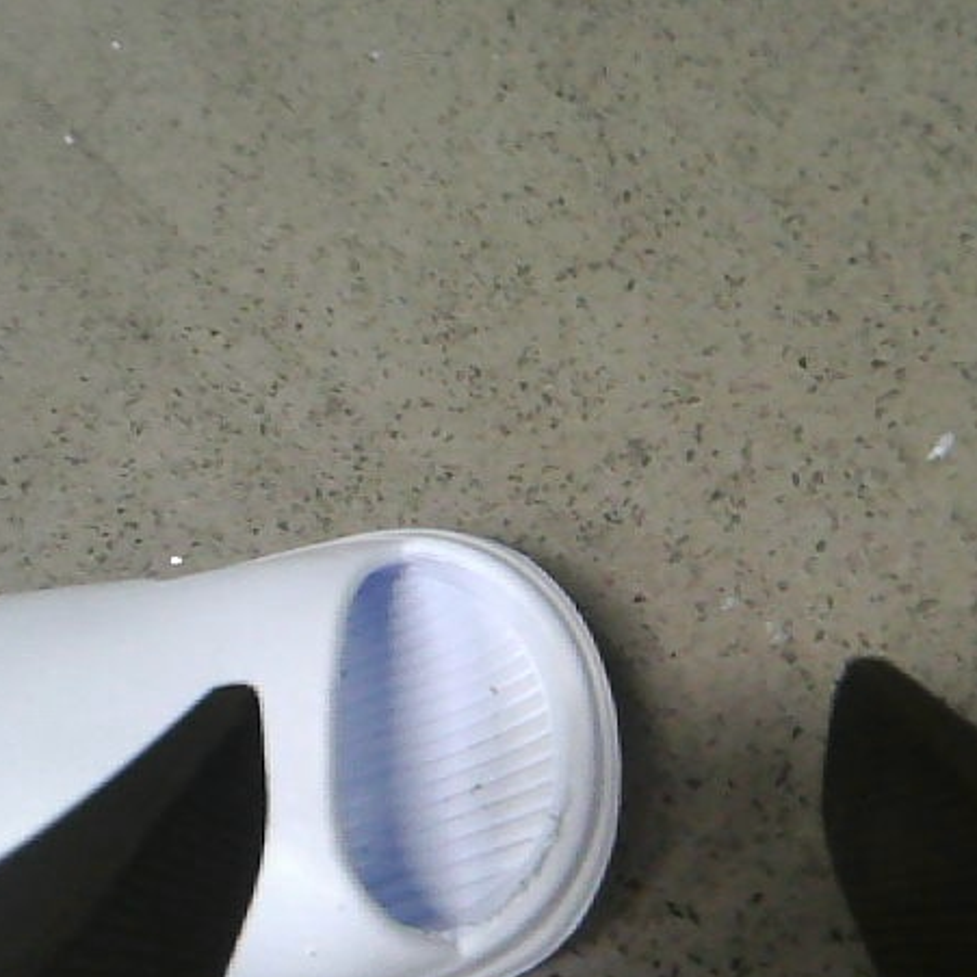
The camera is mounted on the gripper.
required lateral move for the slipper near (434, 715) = left
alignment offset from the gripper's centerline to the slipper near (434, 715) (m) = left: 0.02; down: 0.05
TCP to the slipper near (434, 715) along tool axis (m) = 0.08
